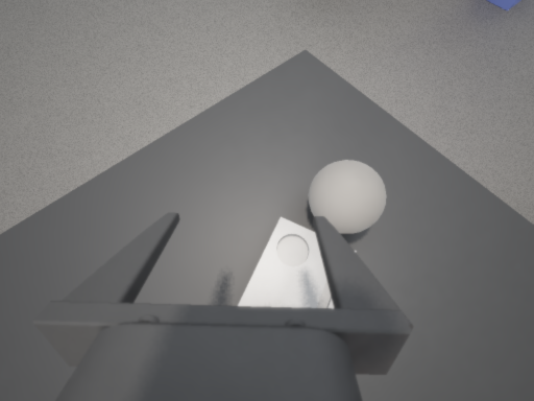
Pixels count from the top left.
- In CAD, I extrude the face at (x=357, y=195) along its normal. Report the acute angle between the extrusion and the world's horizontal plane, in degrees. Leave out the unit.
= 69
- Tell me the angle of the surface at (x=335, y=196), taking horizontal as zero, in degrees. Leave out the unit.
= 38
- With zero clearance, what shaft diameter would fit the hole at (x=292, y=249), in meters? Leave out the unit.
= 0.03
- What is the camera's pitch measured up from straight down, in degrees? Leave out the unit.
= 22
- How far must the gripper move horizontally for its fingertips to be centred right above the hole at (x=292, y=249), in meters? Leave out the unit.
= 0.03
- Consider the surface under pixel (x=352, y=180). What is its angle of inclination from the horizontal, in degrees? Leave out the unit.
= 8
